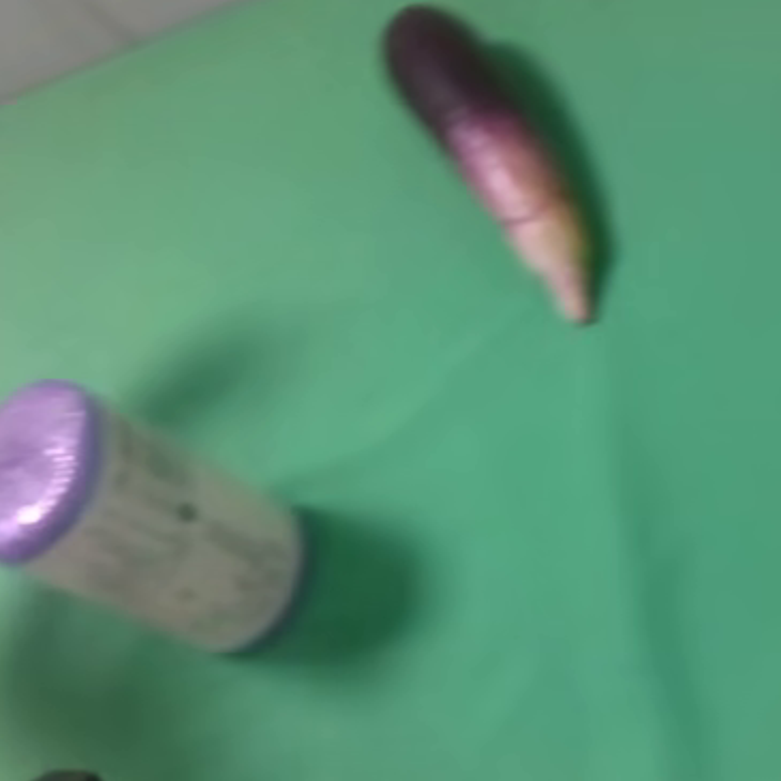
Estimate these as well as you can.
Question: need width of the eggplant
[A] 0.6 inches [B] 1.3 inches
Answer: B

